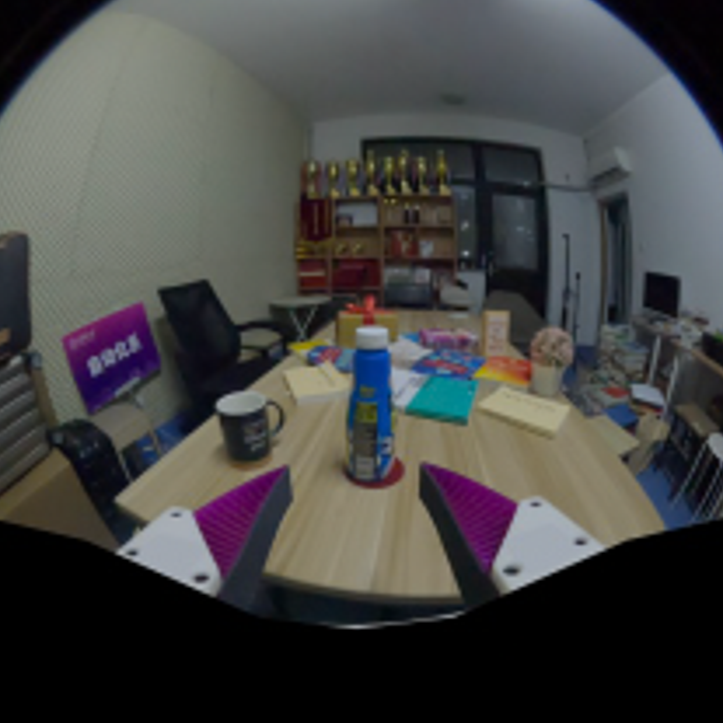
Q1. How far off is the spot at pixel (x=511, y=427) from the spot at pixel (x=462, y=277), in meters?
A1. 2.960 meters

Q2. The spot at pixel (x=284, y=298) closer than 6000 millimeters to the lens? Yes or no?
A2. Yes

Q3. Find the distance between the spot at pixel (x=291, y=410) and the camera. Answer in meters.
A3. 0.678 meters

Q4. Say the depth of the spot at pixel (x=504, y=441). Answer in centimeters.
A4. 53.8 centimeters

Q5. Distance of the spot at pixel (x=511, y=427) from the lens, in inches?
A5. 22.9 inches

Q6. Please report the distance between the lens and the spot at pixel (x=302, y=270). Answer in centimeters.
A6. 328.2 centimeters

